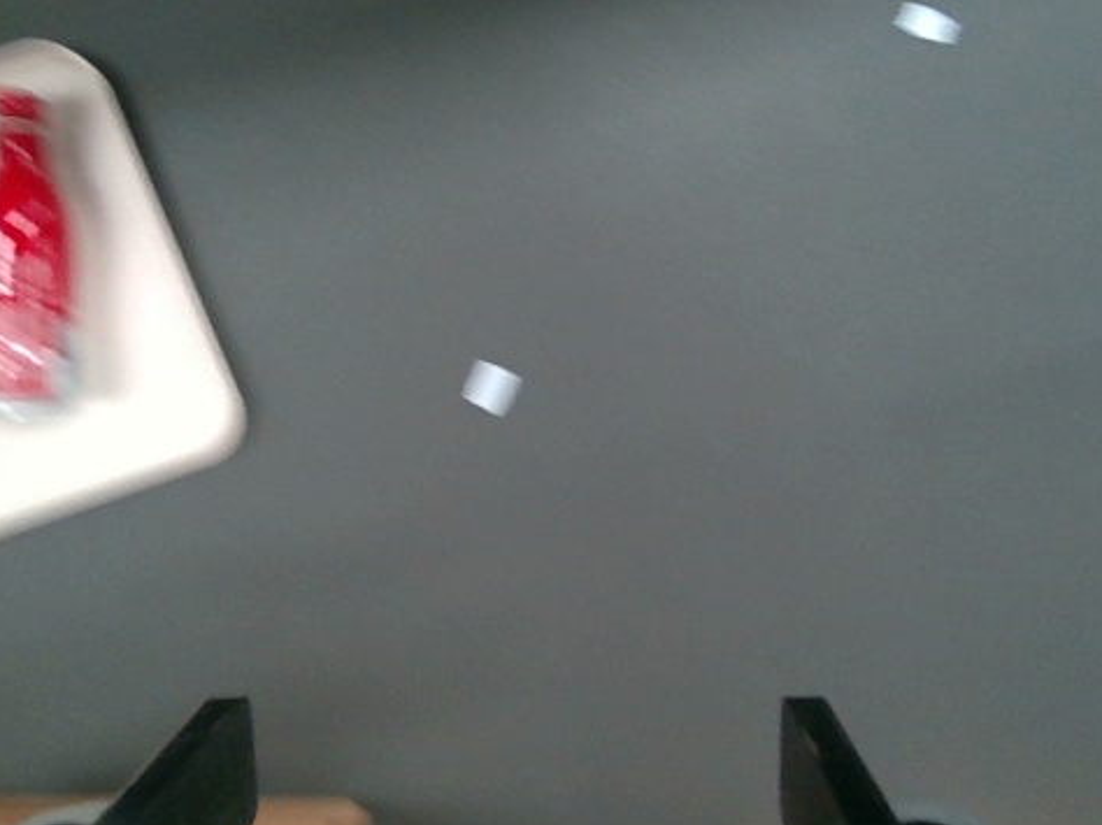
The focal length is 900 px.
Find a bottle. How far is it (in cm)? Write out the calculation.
Position in the image: (24, 242)
Opposite edges: (23, 91), (23, 419)
Size in pixels = 419 - 91 = 328 px
Actual size ≈ 20.0 cm
Depth = focal length · actual size / size in pixels = 900 · 20.0 / 328 = 54.9 cm
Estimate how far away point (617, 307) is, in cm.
59.6
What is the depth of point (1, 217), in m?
0.516
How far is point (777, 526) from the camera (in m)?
0.628
